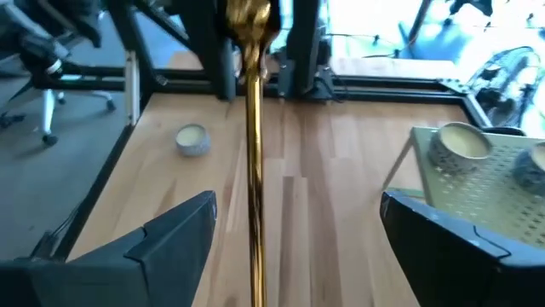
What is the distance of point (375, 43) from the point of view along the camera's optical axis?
8.160ft

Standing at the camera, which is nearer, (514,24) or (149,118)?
(149,118)

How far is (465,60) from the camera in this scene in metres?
2.308

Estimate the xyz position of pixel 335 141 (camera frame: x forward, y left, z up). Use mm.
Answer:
(566, -119, 25)

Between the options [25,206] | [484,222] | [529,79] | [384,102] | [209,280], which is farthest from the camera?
[529,79]

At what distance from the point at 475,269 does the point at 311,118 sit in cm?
55.5

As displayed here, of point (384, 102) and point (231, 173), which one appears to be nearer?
point (231, 173)

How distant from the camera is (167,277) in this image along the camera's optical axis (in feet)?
0.221

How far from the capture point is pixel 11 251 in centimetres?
122.6

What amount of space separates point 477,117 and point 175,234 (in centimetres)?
70.7

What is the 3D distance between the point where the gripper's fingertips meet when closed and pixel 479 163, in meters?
0.298

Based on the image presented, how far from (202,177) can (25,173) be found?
1.608m

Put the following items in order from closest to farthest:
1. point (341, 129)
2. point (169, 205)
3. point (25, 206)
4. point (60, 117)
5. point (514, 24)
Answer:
point (169, 205) < point (341, 129) < point (25, 206) < point (60, 117) < point (514, 24)

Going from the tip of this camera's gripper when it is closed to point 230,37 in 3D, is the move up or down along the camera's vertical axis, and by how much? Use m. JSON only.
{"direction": "up", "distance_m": 0.061}

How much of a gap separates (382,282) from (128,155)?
0.498 m

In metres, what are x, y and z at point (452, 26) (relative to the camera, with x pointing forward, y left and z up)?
(2.689, -1.719, 1.253)

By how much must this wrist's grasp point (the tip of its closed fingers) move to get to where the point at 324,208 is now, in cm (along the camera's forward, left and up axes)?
(35.8, -6.7, -7.3)

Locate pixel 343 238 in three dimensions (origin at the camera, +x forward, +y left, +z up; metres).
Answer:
(0.435, -0.103, -0.133)

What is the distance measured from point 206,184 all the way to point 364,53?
226.3 cm

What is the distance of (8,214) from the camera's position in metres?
1.344

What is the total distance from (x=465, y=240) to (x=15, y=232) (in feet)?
5.915

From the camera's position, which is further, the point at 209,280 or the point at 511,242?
the point at 209,280

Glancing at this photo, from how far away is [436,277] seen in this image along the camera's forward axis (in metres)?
0.076

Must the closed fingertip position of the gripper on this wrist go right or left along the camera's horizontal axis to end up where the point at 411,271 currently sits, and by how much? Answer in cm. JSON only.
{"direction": "right", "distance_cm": 3.2}

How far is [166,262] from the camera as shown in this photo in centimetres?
6.7

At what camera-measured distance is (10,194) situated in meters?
1.419

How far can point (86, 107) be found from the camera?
184.8 centimetres
